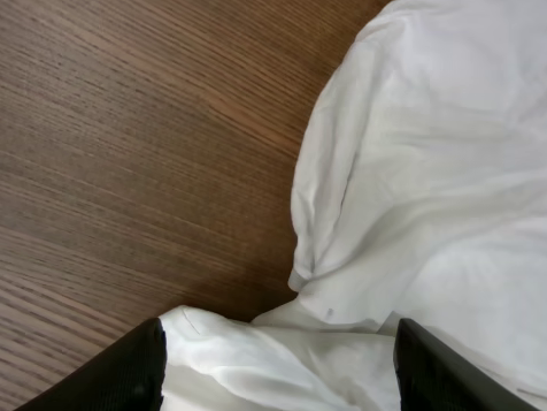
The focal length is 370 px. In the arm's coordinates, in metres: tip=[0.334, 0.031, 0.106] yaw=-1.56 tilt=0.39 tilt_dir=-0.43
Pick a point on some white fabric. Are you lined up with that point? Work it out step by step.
White fabric: pixel (472, 182)
Spot straight below the gripper: (244, 242)
Offset right in the picture ~ 0.142 m
Offset up in the picture ~ 0.034 m
Picture right, in the arm's axes = (cos(yaw), sin(yaw)) = (cos(-1.56), sin(-1.56)) = (0.011, -1.000)
Picture up, in the arm's axes = (-sin(yaw), cos(yaw)) = (1.000, 0.011)
Move = offset right * picture right + offset up * picture up = 0.142 * (0.011, -1.000) + 0.034 * (1.000, 0.011) = (0.036, -0.142) m
Goal = tip + move = (0.334, 0.031) + (0.036, -0.142) = (0.370, -0.111) m
Length of the move = sqrt(0.036**2 + (-0.142)**2) = 0.146 m
Lined up (within 0.02 m)? 0.146 >= 0.02, so no
